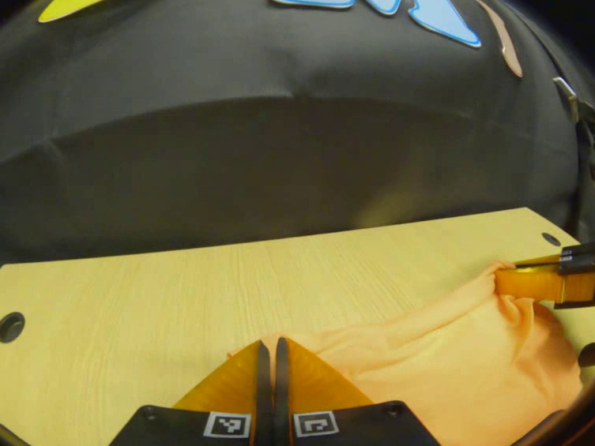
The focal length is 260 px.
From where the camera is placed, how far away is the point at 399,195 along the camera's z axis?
36.1 cm

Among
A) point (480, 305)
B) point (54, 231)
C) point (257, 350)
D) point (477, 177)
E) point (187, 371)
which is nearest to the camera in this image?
point (257, 350)

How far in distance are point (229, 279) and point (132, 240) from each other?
0.168m

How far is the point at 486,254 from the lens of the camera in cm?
28.0

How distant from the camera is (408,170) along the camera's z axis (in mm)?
347

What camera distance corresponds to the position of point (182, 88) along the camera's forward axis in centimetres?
24.0

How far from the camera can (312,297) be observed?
0.222 meters

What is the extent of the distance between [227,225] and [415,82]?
14.28 inches

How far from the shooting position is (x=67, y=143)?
0.214 m

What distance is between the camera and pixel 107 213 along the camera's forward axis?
0.267 metres

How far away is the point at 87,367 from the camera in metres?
0.116

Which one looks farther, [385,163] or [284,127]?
[385,163]

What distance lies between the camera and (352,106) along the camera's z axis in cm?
29.4

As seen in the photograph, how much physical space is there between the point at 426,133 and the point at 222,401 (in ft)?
1.366

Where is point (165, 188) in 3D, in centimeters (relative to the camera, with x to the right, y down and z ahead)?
(-16.1, -5.1, 27.8)

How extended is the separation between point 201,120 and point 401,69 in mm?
292

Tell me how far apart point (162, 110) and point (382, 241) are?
331mm

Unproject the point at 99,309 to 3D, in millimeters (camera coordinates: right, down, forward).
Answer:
(-193, 96, 179)

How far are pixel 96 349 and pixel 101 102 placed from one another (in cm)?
32.1

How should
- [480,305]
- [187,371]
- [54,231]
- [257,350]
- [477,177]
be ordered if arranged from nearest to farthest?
1. [257,350]
2. [187,371]
3. [480,305]
4. [54,231]
5. [477,177]

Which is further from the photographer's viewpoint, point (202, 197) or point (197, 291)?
point (202, 197)

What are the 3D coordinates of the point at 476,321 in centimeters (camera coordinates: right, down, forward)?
(18.6, 10.8, 18.9)
